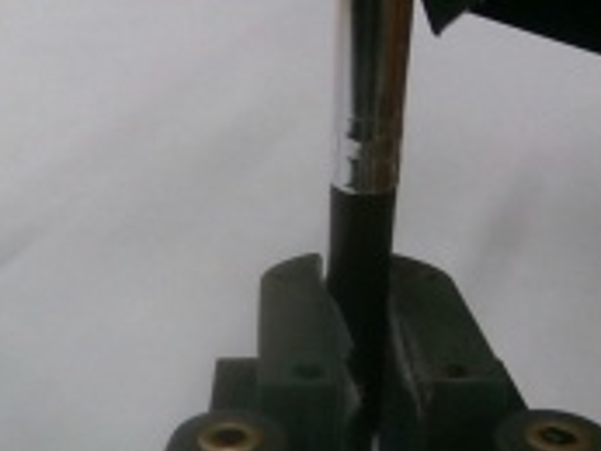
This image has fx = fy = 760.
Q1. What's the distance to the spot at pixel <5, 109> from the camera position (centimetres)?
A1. 36.5 cm

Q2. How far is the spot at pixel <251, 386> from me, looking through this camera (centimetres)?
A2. 8.3 cm

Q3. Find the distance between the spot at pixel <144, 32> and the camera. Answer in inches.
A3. 17.8 in

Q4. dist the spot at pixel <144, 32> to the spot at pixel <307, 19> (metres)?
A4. 0.112 m

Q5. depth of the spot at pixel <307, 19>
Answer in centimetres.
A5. 50.5 cm

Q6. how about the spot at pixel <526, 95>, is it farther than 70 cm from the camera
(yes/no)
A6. No

